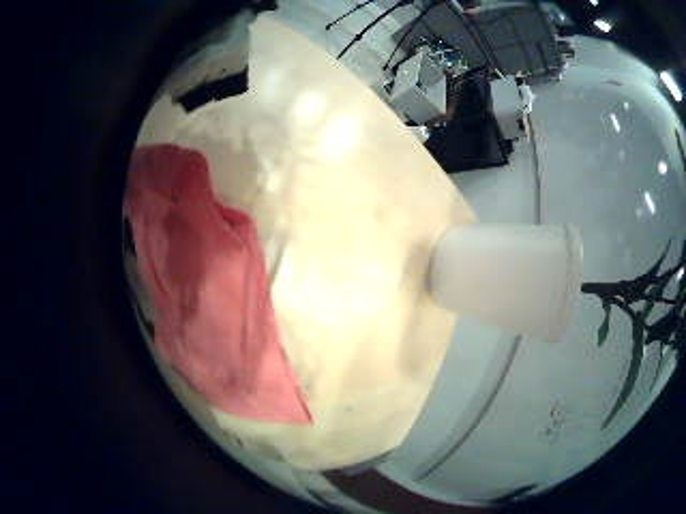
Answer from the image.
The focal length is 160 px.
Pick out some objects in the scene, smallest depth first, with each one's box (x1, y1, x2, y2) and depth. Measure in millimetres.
white plastic cup: [429, 225, 583, 341], 164 mm
white box: [390, 51, 446, 124], 842 mm

